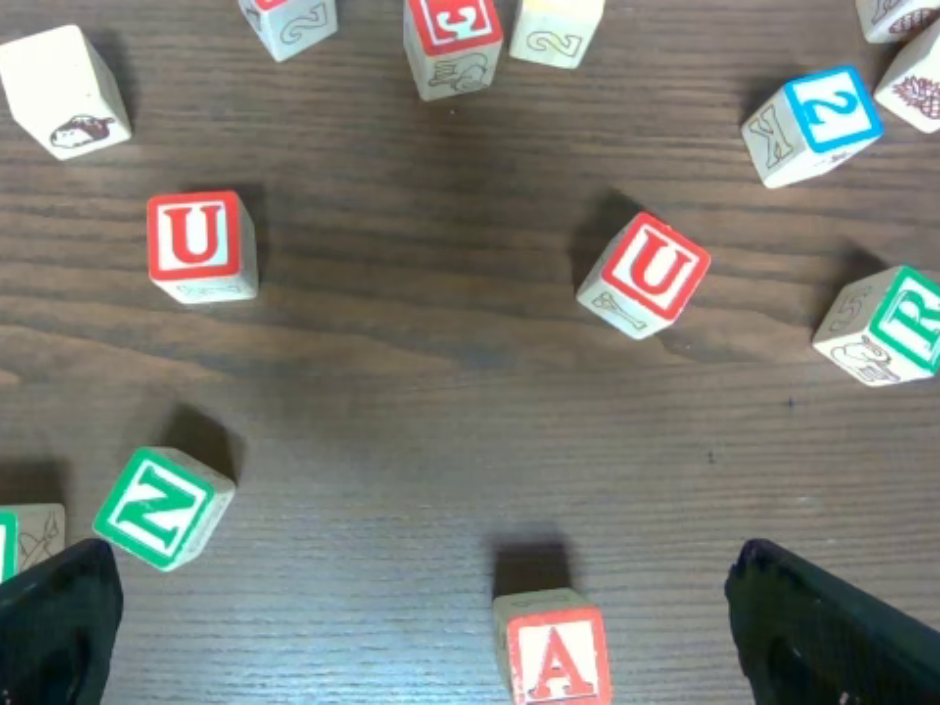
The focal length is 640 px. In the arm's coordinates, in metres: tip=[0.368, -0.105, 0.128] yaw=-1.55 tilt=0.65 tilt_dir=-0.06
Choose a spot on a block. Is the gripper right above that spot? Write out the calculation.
Block: pixel (67, 108)
Where the gripper would land: (390, 520)
Gap right in the image: about -0.115 m
Gap up in the image: about 0.139 m
Image right, in the arm's axes = (cos(yaw), sin(yaw)) = (cos(-1.55), sin(-1.55)) = (0.021, -1.000)
Image up, in the arm's axes = (-sin(yaw), cos(yaw)) = (1.000, 0.021)
Move = gap right * image right + gap up * image up = -0.115 * (0.021, -1.000) + 0.139 * (1.000, 0.021) = (0.137, 0.118) m
Goal = tip + move = (0.368, -0.105) + (0.137, 0.118) = (0.505, 0.013) m
Length of the move = sqrt(0.137^2 + 0.118^2) = 0.181 m
Lined up (within 0.02 m)? 0.181 >= 0.02, so no
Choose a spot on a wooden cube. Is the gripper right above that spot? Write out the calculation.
Wooden cube: pixel (551, 625)
Where the gripper would land: (390, 520)
Gap right in the image: about 0.049 m
Gap up in the image: about -0.030 m
Image right, in the arm's axes = (cos(yaw), sin(yaw)) = (cos(-1.55), sin(-1.55)) = (0.021, -1.000)
Image up, in the arm's axes = (-sin(yaw), cos(yaw)) = (1.000, 0.021)
Move = gap right * image right + gap up * image up = 0.049 * (0.021, -1.000) + (-0.030) * (1.000, 0.021) = (-0.029, -0.050) m
Goal = tip + move = (0.368, -0.105) + (-0.029, -0.050) = (0.339, -0.155) m
Length of the move = sqrt((-0.029)^2 + (-0.050)^2) = 0.058 m
Lined up (within 0.02 m)? 0.058 >= 0.02, so no
